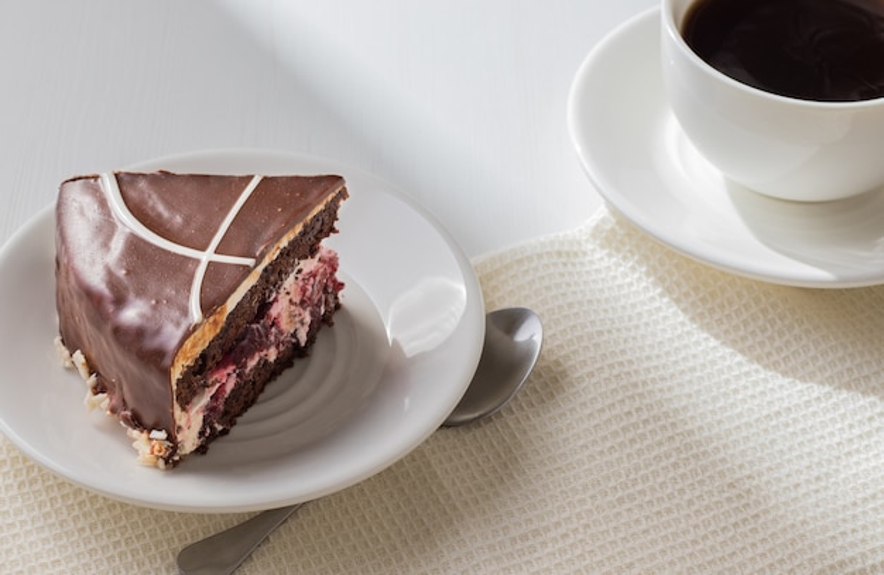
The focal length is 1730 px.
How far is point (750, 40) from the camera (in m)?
0.59
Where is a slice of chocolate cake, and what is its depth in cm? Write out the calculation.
Position in the image: (191, 294)
Endpoints: (89, 390), (335, 175)
Size in pixels = √((335 − 89)² + (390 − 175)²) = 327 px
Actual size ≈ 10.2 cm
Distance from the camera = focal length × actual size ÷ size in pixels = 1730 × 10.2 ÷ 327 = 54.0 cm
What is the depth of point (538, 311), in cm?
58.4
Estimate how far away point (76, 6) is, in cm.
72.7
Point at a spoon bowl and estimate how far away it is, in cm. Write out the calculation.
Position in the image: (500, 363)
Endpoints: (463, 424), (530, 310)
Size in pixels = √((530 − 463)² + (424 − 310)²) = 132 px
Actual size ≈ 4.3 cm
Distance from the camera = focal length × actual size ÷ size in pixels = 1730 × 4.3 ÷ 132 = 56.4 cm
